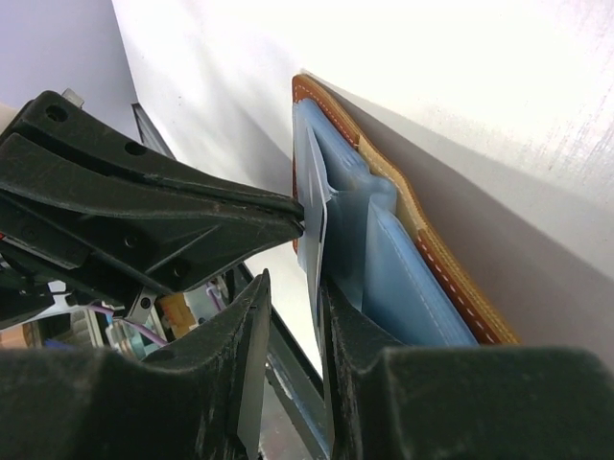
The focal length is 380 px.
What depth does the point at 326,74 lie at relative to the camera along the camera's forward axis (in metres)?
0.140

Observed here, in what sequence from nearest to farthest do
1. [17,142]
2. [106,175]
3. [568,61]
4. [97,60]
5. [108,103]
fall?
[568,61] < [17,142] < [106,175] < [97,60] < [108,103]

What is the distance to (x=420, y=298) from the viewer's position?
0.304 ft

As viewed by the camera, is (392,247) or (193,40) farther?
(193,40)

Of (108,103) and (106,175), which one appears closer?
(106,175)

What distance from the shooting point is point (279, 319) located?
1.063 ft

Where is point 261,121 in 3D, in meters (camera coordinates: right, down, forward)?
(-0.026, -0.061, 0.206)

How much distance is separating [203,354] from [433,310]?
0.053m

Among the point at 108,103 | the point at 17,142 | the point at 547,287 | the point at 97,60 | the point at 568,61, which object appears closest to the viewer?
the point at 568,61

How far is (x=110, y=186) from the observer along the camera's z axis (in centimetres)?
15.2

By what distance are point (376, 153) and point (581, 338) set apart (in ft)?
0.238

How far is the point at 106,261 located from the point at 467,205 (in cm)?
16.1

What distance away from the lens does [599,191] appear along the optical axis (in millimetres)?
75

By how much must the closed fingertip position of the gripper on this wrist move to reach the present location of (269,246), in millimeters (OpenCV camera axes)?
(-13, -13, 29)

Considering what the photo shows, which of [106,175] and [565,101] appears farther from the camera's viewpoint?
[106,175]

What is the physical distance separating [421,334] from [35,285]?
0.231 meters

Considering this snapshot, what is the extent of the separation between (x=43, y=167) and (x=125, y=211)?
0.033m

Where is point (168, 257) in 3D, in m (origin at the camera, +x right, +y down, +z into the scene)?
(-0.067, 0.012, 0.178)

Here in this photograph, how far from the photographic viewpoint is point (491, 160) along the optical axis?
0.094 m

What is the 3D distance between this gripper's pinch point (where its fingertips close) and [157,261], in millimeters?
74

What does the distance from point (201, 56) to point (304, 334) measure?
205 mm

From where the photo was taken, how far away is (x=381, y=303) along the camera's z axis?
0.114 meters

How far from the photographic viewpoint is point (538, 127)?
81 millimetres

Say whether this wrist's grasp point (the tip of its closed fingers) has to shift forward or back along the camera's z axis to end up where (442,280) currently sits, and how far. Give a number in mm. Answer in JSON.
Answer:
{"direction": "back", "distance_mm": 54}

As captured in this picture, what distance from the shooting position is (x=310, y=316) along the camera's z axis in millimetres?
245

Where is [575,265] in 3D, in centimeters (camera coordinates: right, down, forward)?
(6.0, 0.8, 8.4)

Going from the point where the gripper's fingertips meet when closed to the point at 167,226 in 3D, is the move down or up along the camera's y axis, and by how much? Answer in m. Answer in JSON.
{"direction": "up", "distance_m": 0.022}
